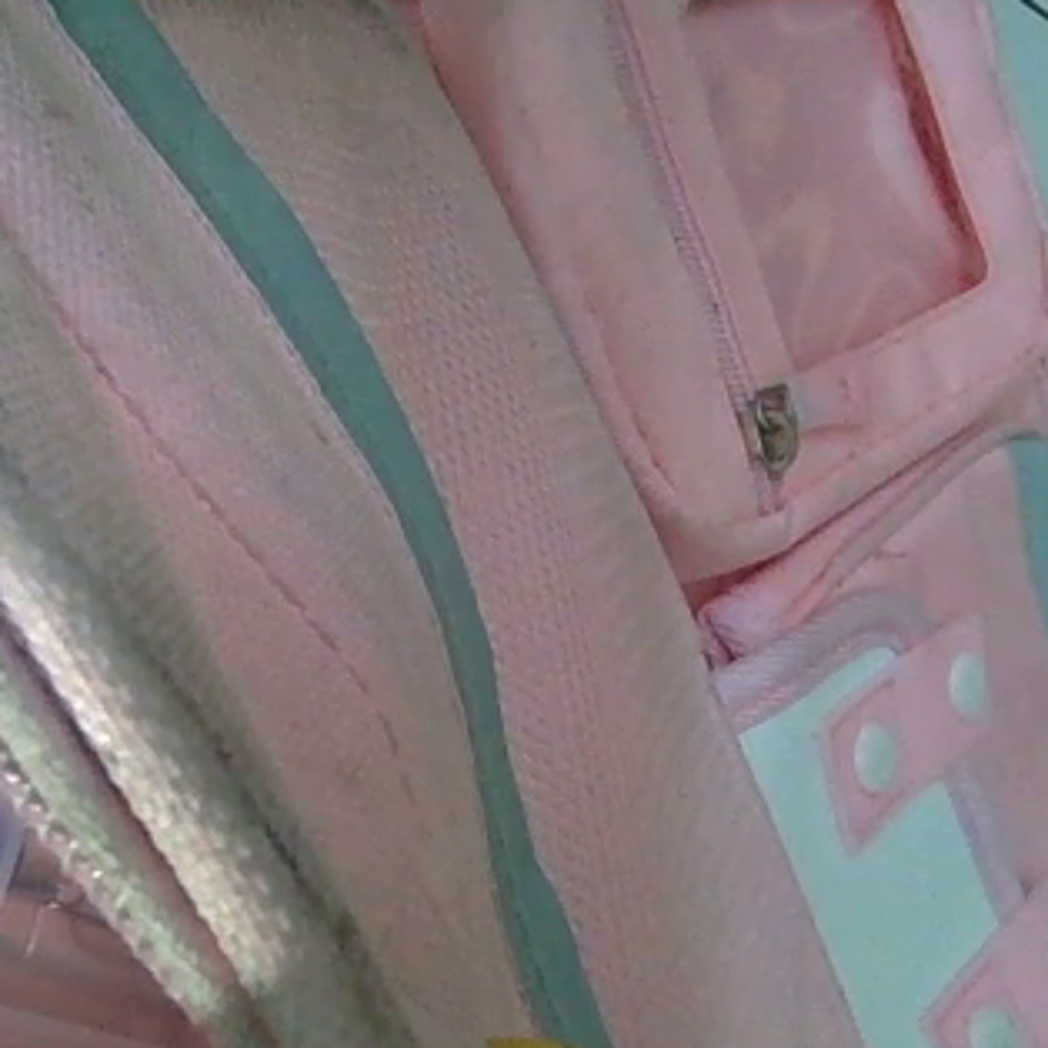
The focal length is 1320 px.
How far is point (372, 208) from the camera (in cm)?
14.3
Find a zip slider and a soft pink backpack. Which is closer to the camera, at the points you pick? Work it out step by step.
Zip slider: at (769, 418), depth ≈ 21.9 cm
Soft pink backpack: at (398, 362), depth ≈ 14.1 cm
Depths: 14.1 < 21.9
Answer: soft pink backpack
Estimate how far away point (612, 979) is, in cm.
15.1
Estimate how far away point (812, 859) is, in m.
0.217
